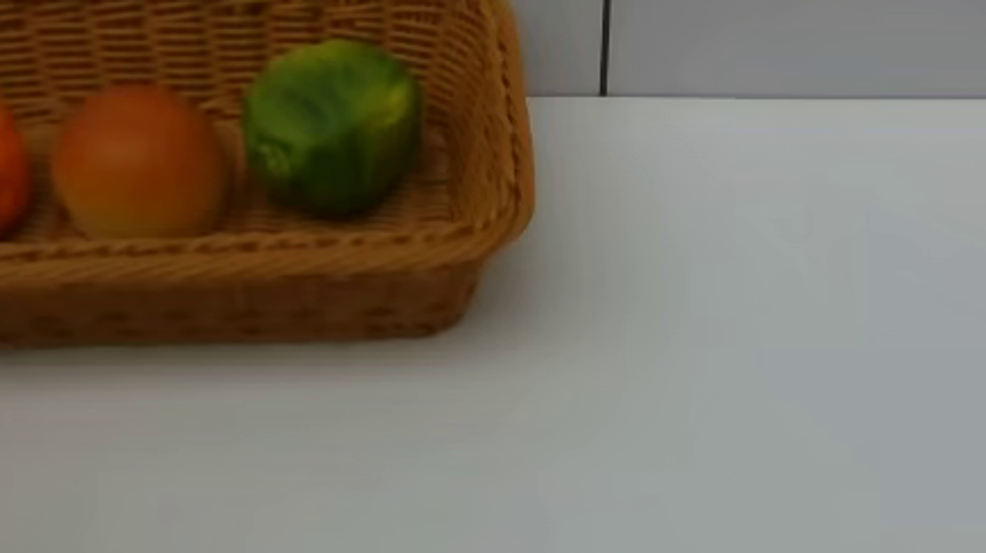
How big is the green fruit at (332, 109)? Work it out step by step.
True span ≈ 6.6 cm
Edges: (332, 41), (332, 215)
Span in the image = 215 - 41 = 174 px
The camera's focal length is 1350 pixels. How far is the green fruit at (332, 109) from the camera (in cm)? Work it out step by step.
Distance = focal length · true span / span in the image = 1350 · 6.6 / 174 = 51.2 cm
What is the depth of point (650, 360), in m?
0.532
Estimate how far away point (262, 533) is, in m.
0.469
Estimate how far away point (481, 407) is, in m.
0.512
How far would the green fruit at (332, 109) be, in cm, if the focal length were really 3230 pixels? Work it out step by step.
Distance = focal length · true span / span in the image = 3230 · 6.6 / 174 = 122.5 cm
